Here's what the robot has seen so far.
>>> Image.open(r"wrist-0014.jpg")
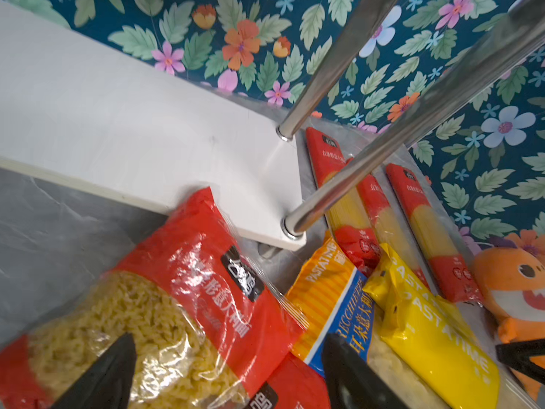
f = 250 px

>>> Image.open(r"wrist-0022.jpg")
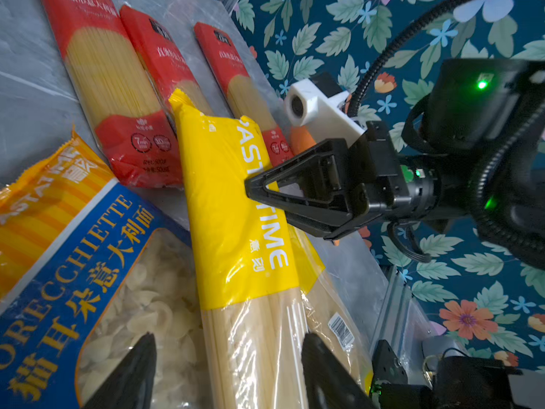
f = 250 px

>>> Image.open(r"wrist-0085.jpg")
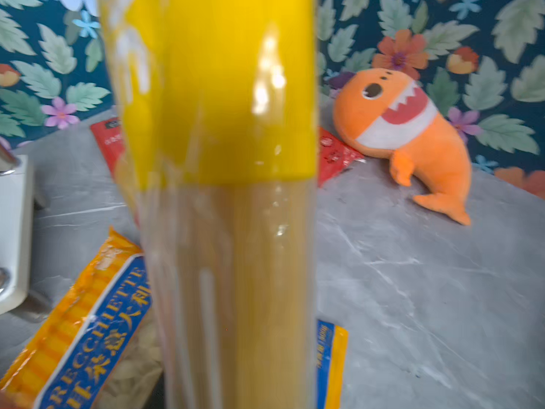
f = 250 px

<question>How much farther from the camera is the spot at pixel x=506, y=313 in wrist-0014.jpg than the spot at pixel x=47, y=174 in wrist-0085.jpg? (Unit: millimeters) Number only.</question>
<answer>171</answer>
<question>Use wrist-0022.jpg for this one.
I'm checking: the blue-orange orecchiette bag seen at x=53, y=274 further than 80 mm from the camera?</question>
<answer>Yes</answer>
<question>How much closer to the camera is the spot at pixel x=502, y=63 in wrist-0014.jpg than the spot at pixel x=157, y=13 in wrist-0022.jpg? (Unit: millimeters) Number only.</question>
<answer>237</answer>
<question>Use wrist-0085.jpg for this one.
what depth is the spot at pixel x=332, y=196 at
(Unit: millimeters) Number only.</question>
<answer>359</answer>
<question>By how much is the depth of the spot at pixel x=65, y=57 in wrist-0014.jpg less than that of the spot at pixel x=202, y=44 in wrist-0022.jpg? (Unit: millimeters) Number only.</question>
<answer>167</answer>
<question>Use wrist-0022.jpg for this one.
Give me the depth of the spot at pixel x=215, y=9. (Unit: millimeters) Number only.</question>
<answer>536</answer>
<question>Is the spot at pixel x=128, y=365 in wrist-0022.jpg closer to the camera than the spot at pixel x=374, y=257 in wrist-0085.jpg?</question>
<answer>Yes</answer>
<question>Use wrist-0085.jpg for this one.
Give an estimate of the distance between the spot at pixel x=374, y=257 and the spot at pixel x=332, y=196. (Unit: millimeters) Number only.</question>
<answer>92</answer>
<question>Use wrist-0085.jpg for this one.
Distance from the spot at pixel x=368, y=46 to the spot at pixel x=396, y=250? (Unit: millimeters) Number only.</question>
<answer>377</answer>
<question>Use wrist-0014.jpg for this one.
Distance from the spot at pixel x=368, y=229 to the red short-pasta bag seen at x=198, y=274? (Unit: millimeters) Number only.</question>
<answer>327</answer>
